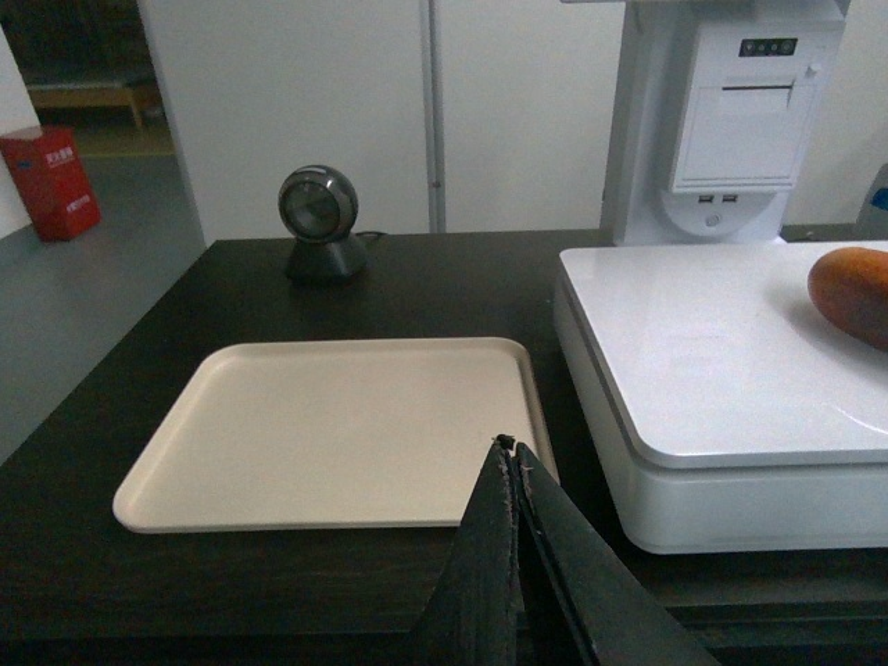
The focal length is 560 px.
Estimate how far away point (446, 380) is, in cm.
49.5
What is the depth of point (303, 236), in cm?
66.7
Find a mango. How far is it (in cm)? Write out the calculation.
Location: (852, 294)
Edges: (847, 247), (847, 333)
Size in the image = 333 − 247 = 86 px
Physical size ≈ 6.1 cm
Distance from the camera = focal length × physical size ÷ size in the image = 560 × 6.1 ÷ 86 = 39.7 cm
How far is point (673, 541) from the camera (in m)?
0.314
